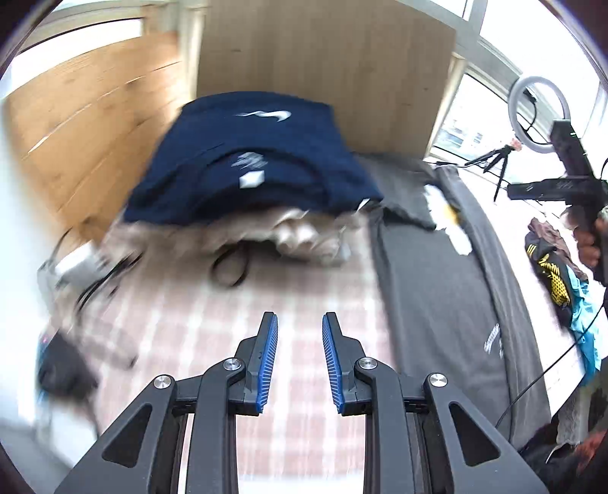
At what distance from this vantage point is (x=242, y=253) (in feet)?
0.859

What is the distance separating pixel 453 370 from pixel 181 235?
33.9 centimetres

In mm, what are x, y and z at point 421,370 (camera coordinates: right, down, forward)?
(130, 122, 206)

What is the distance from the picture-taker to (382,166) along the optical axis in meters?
0.436

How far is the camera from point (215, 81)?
348 millimetres

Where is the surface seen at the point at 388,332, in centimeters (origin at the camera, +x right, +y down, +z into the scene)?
(9.5, 8.1, 23.0)

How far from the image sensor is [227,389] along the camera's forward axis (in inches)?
2.47

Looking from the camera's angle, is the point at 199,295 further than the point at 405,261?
No

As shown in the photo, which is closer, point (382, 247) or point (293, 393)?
point (293, 393)

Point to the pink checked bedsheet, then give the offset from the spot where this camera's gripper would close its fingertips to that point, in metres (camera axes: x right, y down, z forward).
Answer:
[213, 311], offset (-0.087, 0.020, 0.088)

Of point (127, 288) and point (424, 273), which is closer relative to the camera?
point (127, 288)

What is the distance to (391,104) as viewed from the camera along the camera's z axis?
1.243ft

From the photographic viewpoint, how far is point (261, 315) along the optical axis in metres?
0.224

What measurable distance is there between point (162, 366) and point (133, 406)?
0.534 ft

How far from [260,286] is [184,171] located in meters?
0.142

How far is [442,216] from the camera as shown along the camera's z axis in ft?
1.220

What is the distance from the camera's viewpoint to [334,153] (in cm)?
24.4

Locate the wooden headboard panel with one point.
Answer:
[326,49]

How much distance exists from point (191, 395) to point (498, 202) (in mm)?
781
